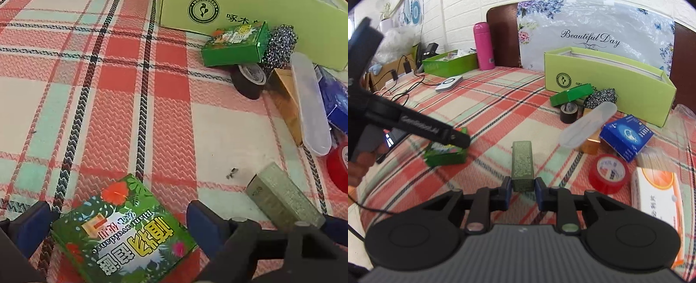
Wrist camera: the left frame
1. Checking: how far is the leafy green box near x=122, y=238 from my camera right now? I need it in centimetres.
Approximately 13.0 centimetres
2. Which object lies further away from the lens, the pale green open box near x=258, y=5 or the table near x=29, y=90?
The pale green open box
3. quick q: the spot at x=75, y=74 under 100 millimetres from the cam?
No
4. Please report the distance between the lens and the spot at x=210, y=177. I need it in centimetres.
Approximately 20.8 centimetres
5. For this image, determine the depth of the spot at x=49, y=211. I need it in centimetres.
Approximately 13.0 centimetres
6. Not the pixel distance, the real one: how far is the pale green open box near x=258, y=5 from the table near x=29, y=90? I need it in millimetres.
Approximately 256 millimetres
